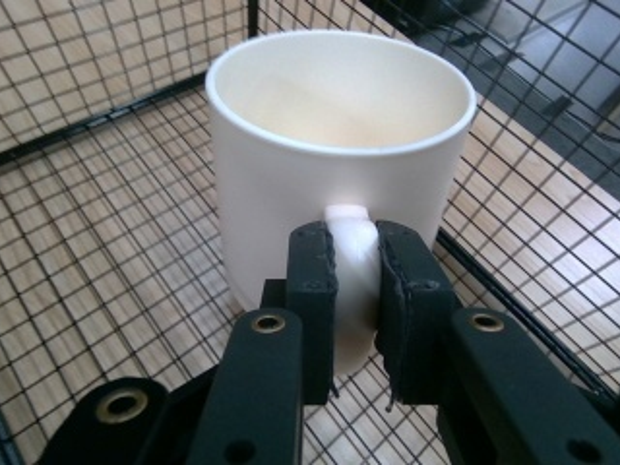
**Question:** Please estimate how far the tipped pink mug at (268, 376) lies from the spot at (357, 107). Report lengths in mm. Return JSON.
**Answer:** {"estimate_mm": null}

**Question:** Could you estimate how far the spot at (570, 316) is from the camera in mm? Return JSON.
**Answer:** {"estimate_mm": 209}

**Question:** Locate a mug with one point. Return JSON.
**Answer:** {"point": [334, 165]}

